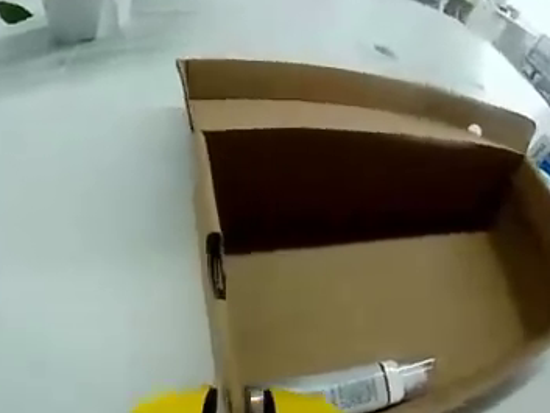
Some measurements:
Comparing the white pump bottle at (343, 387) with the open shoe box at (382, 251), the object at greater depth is the open shoe box.
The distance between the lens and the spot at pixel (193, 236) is 229 mm.
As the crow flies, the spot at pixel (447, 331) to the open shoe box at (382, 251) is 84 mm.
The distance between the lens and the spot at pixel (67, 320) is 173 mm.
